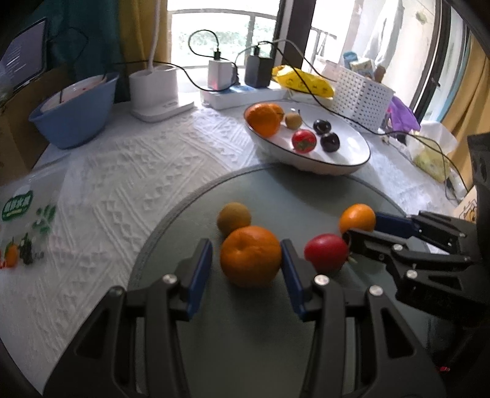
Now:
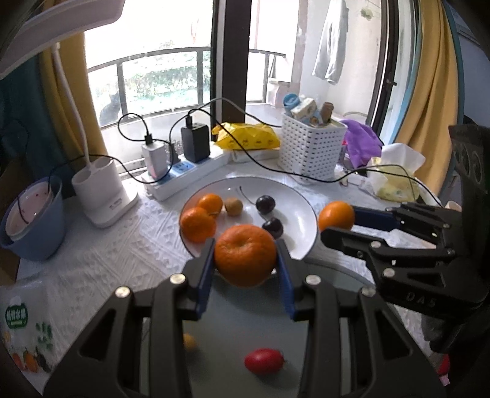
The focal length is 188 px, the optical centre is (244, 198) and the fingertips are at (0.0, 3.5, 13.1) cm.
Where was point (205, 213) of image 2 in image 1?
[272, 109]
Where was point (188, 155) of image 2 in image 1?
[249, 81]
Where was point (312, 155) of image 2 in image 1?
[363, 103]
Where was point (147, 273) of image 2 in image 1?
[198, 156]
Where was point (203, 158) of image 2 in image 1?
[263, 86]
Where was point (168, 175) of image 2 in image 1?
[229, 90]
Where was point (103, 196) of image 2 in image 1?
[159, 96]
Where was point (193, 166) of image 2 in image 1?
[253, 89]
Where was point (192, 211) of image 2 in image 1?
[260, 105]
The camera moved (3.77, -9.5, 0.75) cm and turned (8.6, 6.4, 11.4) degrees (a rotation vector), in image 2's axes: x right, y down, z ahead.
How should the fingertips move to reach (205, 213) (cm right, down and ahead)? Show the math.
In image 1: (272, 109)
Lens distortion: too large to triangulate
Depth ≈ 21.6 cm
Right of the camera = (x − centre x) × depth ÷ focal length = (205 − 244) × 21.6 ÷ 188 = -4.5 cm
Down from the camera = (y − centre y) × depth ÷ focal length = (213 − 198) × 21.6 ÷ 188 = 1.7 cm
From the fingertips = (right, down, depth) − fingertips = (-4.5, 1.7, 21.6) − (0.0, 3.5, 13.1) = (-4.5, -1.8, 8.5) cm
Between the fingers? no
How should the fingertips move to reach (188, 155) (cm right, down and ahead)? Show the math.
In image 1: (249, 81)
Lens distortion: too large to triangulate
Depth ≈ 33.8 cm
Right of the camera ≈ -10.4 cm
Down from the camera ≈ -8.1 cm
From the fingertips = (right, down, depth) − fingertips = (-10.4, -8.1, 33.8) − (0.0, 3.5, 13.1) = (-10.4, -11.6, 20.7) cm
Between the fingers? no
